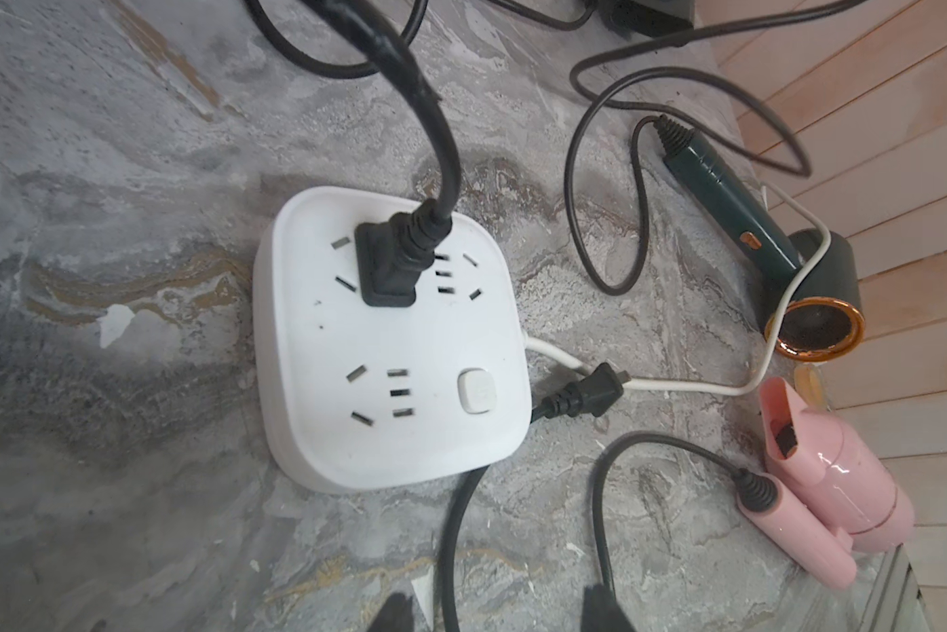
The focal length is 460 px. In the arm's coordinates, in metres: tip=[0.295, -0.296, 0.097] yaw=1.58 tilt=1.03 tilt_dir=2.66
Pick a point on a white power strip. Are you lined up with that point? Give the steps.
White power strip: pixel (395, 392)
Where the gripper would land if lowered straight down: (351, 585)
Offset right in the picture ≈ -0.004 m
Offset up in the picture ≈ 0.055 m
Picture right, in the arm's axes = (cos(yaw), sin(yaw)) = (cos(1.58), sin(1.58)) = (-0.009, 1.000)
Picture up, in the arm's axes = (-sin(yaw), cos(yaw)) = (-1.000, -0.009)
Move = offset right · picture right + offset up · picture up = -0.004 · (-0.009, 1.000) + 0.055 · (-1.000, -0.009) = (-0.055, -0.004) m
Target = tip + move = (0.295, -0.296) + (-0.055, -0.004) = (0.240, -0.300) m
Distance to move = √((-0.055)² + (-0.004)²) = 0.055 m
Lined up (within 0.02 m)? 0.055 ≥ 0.02, so no
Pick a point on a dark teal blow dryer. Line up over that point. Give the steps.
Dark teal blow dryer: pixel (824, 313)
Where the gripper would land if lowered straight down: (351, 585)
Offset right in the picture ≈ 0.382 m
Offset up in the picture ≈ 0.189 m
Picture right, in the arm's axes = (cos(yaw), sin(yaw)) = (cos(1.58), sin(1.58)) = (-0.009, 1.000)
Picture up, in the arm's axes = (-sin(yaw), cos(yaw)) = (-1.000, -0.009)
Move = offset right · picture right + offset up · picture up = 0.382 · (-0.009, 1.000) + 0.189 · (-1.000, -0.009) = (-0.192, 0.380) m
Target = tip + move = (0.295, -0.296) + (-0.192, 0.380) = (0.103, 0.084) m
Distance to move = √((-0.192)² + 0.380²) = 0.426 m
Lined up before moving (within 0.02 m)? 0.426 ≥ 0.02, so no
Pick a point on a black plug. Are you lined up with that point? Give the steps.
Black plug: pixel (589, 395)
Where the gripper would land if lowered straight down: (351, 585)
Offset right in the picture ≈ 0.103 m
Offset up in the picture ≈ 0.076 m
Picture right, in the arm's axes = (cos(yaw), sin(yaw)) = (cos(1.58), sin(1.58)) = (-0.009, 1.000)
Picture up, in the arm's axes = (-sin(yaw), cos(yaw)) = (-1.000, -0.009)
Move = offset right · picture right + offset up · picture up = 0.103 · (-0.009, 1.000) + 0.076 · (-1.000, -0.009) = (-0.077, 0.102) m
Target = tip + move = (0.295, -0.296) + (-0.077, 0.102) = (0.218, -0.194) m
Distance to move = √((-0.077)² + 0.102²) = 0.128 m
Lined up (within 0.02 m)? 0.128 ≥ 0.02, so no
